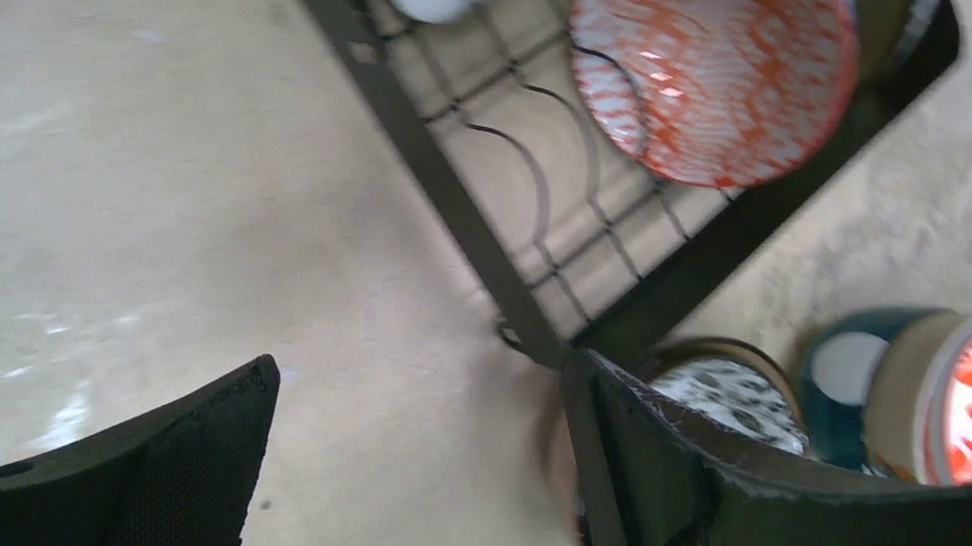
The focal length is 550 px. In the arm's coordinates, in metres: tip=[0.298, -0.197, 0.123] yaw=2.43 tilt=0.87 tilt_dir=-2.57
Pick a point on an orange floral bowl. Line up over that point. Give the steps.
Orange floral bowl: pixel (724, 34)
Spot straight below the gripper: (363, 323)
Gap right in the image ≈ 0.161 m
Gap up in the image ≈ 0.136 m
Image right, in the arm's axes = (cos(yaw), sin(yaw)) = (cos(2.43), sin(2.43)) = (-0.757, 0.653)
Image up, in the arm's axes = (-sin(yaw), cos(yaw)) = (-0.653, -0.757)
Move = gap right × image right + gap up × image up = 0.161 × (-0.757, 0.653) + 0.136 × (-0.653, -0.757) = (-0.211, 0.002) m
Goal = tip + move = (0.298, -0.197) + (-0.211, 0.002) = (0.087, -0.195) m
Length of the move = √((-0.211)² + 0.002²) = 0.211 m
Lined up already (within 0.02 m)? 0.211 ≥ 0.02, so no
